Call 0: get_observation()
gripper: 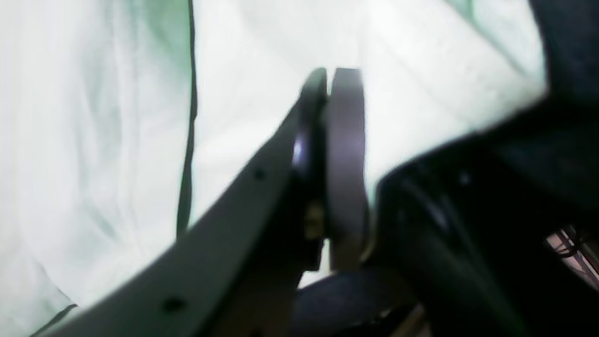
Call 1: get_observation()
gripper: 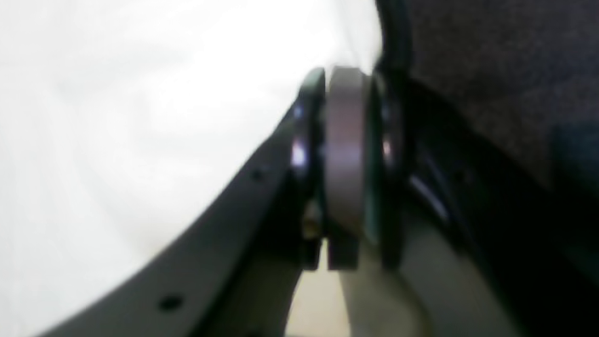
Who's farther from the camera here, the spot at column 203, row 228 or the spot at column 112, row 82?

the spot at column 112, row 82

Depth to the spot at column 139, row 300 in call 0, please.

61 mm

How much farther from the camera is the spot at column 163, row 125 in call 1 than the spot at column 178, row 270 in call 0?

87 mm

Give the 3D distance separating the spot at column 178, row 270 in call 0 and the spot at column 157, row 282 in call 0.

3 mm

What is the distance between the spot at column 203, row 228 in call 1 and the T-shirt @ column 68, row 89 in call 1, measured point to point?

124 mm

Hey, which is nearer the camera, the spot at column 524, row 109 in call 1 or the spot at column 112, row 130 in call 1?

the spot at column 524, row 109 in call 1

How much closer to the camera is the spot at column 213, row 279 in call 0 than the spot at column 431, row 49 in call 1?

41 mm

